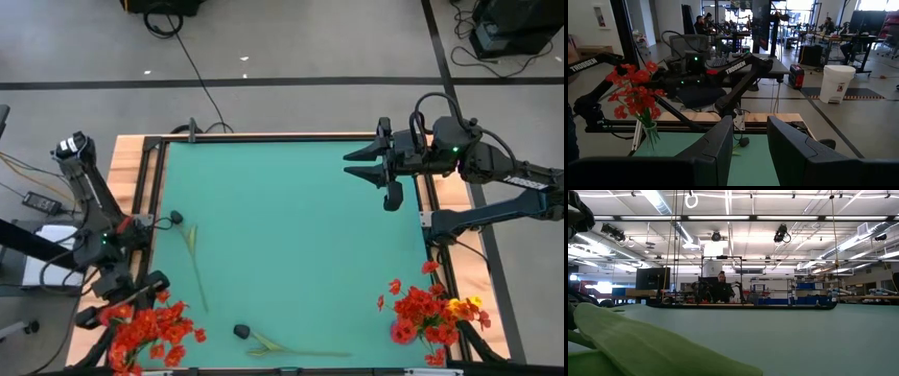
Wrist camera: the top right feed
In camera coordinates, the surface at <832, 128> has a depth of 2.24 metres.
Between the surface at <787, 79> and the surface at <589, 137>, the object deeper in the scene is the surface at <787, 79>.
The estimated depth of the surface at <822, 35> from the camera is 4.48 metres.
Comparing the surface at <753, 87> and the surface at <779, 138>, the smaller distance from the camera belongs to the surface at <779, 138>.
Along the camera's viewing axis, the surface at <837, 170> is 0.04 metres out.
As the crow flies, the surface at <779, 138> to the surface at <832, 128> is 2.55 metres.
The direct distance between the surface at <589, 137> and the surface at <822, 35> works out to 5.17 metres.
